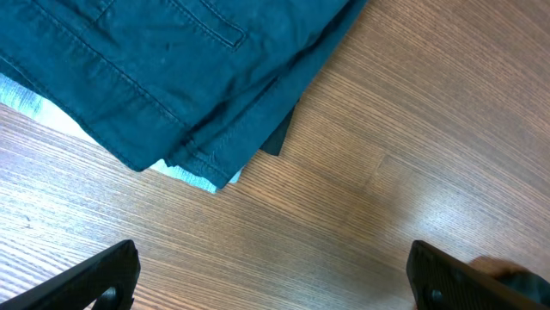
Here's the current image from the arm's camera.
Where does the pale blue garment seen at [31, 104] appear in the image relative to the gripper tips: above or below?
In the image, the pale blue garment seen at [31, 104] is above the gripper tips.

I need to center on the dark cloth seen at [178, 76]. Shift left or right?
Going by the photo, left.

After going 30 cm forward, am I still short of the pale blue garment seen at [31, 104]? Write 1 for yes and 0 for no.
0

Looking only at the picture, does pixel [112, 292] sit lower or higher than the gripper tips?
Pixel [112, 292] is lower in the picture.

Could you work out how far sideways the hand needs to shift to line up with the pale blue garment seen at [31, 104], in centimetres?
Just about 17.9 cm left.

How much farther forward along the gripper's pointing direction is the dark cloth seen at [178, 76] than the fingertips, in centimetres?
9.4 cm more.

